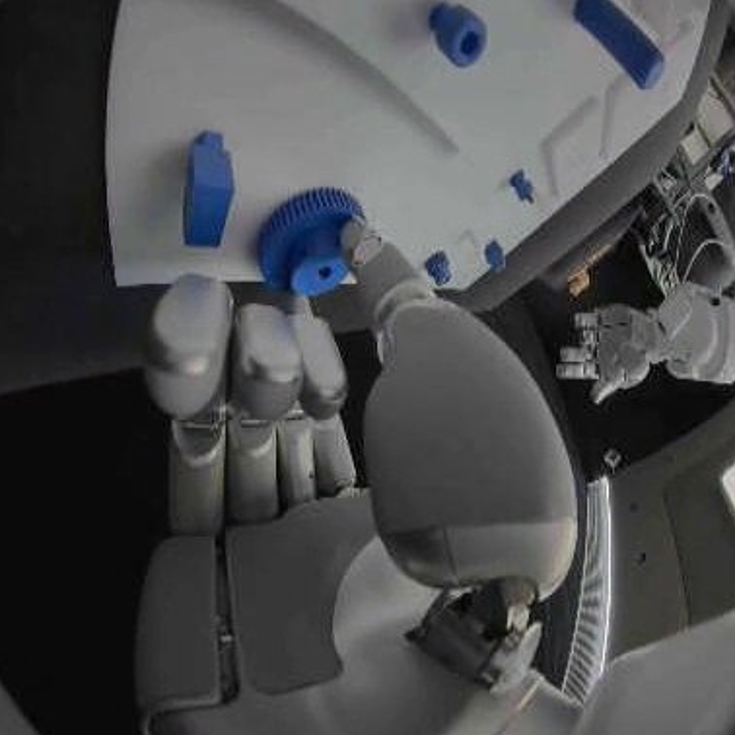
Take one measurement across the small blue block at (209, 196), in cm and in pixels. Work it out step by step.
True span ~ 3.2 cm
Edges: (209, 131), (209, 247)
Span in pixels = 247 - 131 = 116 px
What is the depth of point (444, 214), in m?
0.176
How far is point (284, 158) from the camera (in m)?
0.093
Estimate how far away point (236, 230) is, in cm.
11.1
